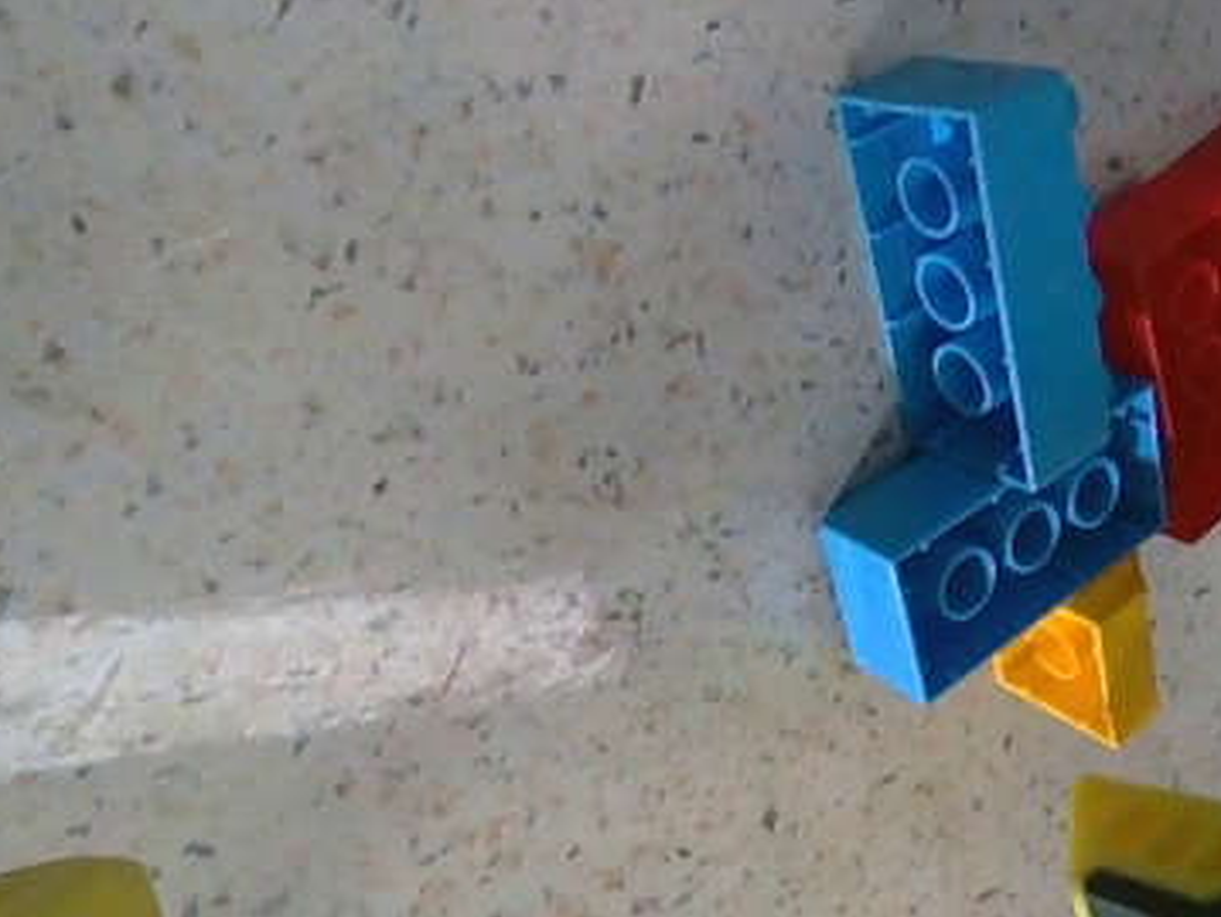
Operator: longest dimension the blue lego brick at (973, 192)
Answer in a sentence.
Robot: It measures roughly 66 millimeters.
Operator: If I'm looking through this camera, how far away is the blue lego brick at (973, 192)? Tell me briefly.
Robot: About 200 millimeters.
